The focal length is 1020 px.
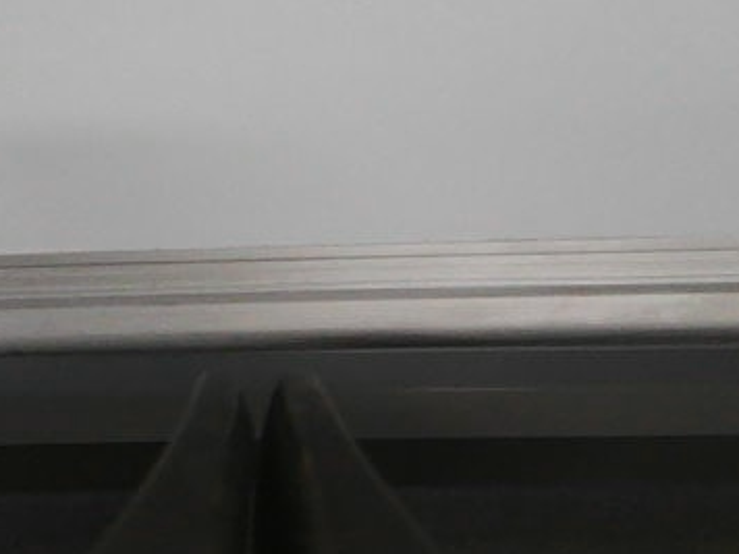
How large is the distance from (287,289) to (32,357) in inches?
2.08

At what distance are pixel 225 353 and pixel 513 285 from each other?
0.060 meters

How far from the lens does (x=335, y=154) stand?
0.696 feet

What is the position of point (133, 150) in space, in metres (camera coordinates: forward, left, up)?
(0.211, 0.050, 0.026)

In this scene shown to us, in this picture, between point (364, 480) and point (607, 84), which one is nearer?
point (364, 480)

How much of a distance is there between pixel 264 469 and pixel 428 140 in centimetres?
12.3

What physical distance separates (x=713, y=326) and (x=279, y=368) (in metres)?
0.084

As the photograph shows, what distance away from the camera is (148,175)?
0.693 ft

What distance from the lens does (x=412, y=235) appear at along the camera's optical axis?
0.213m

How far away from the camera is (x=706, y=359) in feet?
0.694

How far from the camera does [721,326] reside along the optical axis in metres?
0.209

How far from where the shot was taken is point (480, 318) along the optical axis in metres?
0.210

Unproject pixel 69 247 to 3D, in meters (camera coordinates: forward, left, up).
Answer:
(0.211, 0.063, 0.006)

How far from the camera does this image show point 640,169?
0.214 metres

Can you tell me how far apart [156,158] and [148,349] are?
0.040 metres

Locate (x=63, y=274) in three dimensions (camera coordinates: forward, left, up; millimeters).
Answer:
(210, 64, 0)

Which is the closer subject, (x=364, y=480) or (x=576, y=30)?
(x=364, y=480)

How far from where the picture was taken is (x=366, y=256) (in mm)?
213

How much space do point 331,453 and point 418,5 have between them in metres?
0.138

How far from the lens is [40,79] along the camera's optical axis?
21.0 cm

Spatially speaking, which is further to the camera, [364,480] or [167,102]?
[167,102]
